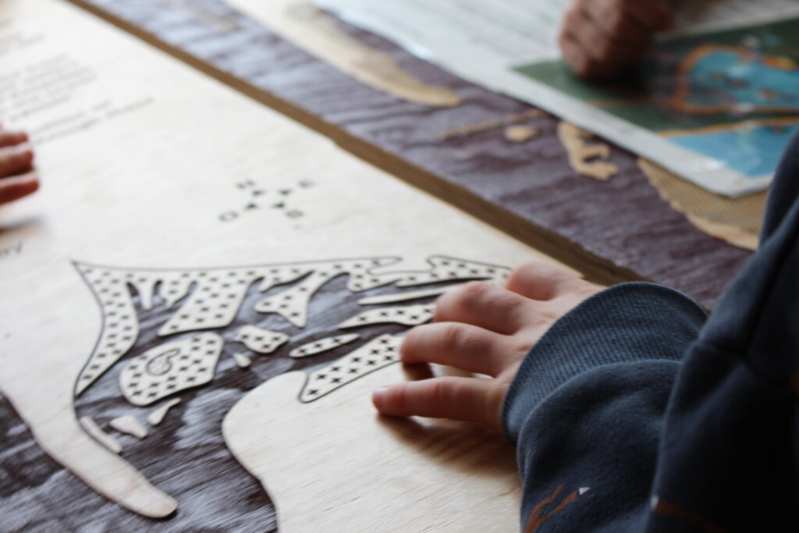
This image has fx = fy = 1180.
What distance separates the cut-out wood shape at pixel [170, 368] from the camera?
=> 545 millimeters
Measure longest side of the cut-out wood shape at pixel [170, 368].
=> 50 millimeters
